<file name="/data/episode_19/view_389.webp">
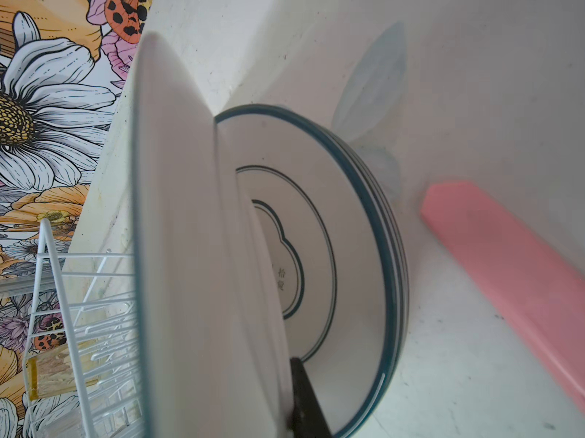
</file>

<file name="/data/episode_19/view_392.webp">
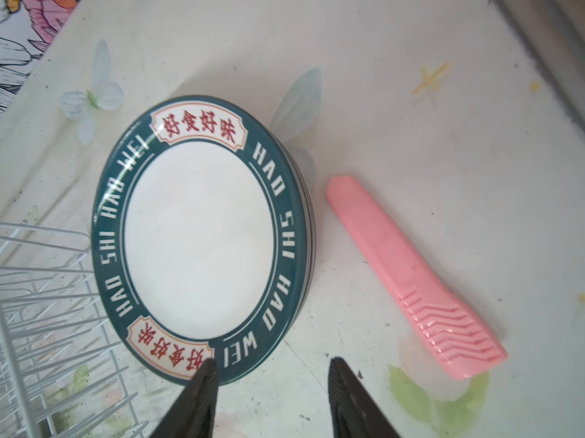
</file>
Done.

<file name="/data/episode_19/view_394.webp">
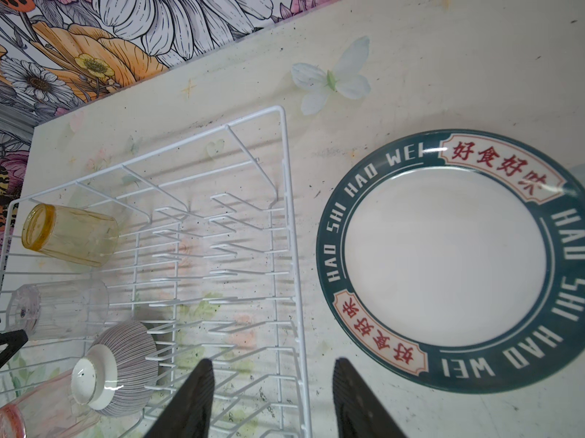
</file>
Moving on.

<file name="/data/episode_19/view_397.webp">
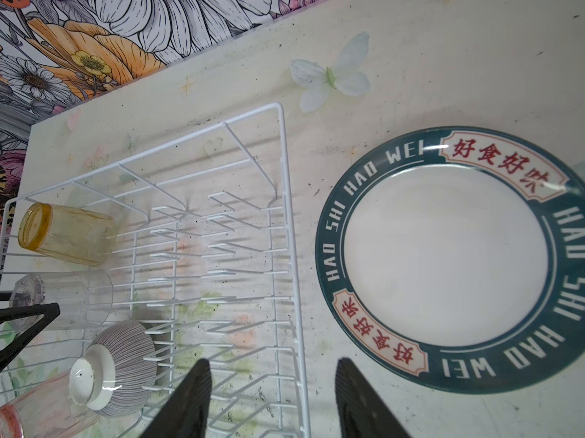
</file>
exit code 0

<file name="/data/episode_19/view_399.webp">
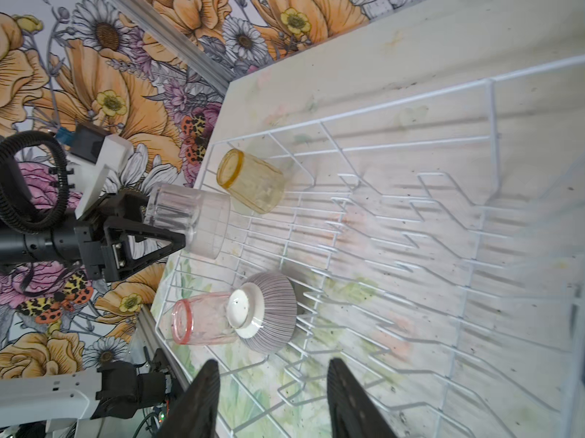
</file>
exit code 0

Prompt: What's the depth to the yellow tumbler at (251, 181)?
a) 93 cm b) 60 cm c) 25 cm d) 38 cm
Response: d

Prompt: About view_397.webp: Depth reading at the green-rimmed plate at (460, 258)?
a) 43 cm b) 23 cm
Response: b

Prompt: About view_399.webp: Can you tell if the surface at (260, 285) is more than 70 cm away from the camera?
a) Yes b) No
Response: b

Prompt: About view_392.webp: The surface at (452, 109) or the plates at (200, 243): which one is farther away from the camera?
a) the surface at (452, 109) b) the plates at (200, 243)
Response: b

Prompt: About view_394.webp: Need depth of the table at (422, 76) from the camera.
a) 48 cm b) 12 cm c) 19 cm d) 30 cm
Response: d

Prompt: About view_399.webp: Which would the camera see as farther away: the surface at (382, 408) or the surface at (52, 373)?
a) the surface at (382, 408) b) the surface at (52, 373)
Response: b

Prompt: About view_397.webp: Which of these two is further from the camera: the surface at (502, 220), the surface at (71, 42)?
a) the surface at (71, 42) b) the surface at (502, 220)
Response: a

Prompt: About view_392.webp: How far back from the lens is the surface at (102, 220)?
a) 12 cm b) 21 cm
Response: b

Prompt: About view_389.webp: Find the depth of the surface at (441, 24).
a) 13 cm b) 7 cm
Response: a

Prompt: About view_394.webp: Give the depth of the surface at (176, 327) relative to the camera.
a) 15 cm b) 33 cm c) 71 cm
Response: b

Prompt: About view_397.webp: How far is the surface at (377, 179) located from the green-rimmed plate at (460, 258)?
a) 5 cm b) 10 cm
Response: b

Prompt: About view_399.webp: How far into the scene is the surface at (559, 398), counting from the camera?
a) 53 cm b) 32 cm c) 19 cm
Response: c

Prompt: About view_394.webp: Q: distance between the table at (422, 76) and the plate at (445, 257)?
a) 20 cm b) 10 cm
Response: a

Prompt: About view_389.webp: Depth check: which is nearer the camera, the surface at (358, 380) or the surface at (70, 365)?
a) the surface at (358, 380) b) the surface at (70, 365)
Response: a

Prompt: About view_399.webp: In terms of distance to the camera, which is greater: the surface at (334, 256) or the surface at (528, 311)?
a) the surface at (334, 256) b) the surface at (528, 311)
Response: a

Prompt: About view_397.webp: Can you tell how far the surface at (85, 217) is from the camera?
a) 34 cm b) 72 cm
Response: a

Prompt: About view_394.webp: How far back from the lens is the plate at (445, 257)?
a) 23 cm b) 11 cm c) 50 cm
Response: a

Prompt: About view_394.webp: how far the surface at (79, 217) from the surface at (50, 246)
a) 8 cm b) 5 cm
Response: b

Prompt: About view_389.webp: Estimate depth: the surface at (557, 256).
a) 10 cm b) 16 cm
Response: a

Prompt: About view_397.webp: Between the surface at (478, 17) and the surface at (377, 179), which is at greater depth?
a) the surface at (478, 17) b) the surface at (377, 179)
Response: a

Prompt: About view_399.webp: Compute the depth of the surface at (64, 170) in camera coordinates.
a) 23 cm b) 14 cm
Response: a

